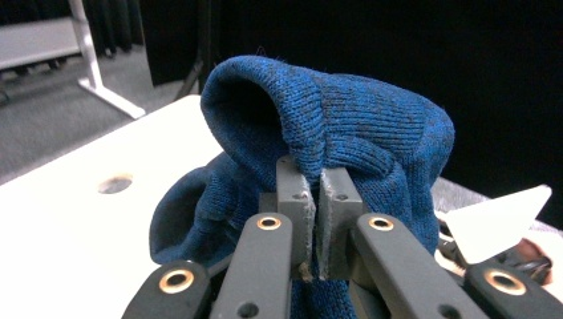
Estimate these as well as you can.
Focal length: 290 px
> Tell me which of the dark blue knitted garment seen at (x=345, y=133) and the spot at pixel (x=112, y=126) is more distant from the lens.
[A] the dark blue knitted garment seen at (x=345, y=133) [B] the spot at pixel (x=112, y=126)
[B] the spot at pixel (x=112, y=126)
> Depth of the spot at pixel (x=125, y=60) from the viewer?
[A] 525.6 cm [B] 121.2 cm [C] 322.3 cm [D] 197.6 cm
[D] 197.6 cm
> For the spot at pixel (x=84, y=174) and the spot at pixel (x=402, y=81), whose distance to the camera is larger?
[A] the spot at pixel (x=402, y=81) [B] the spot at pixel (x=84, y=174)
[A] the spot at pixel (x=402, y=81)
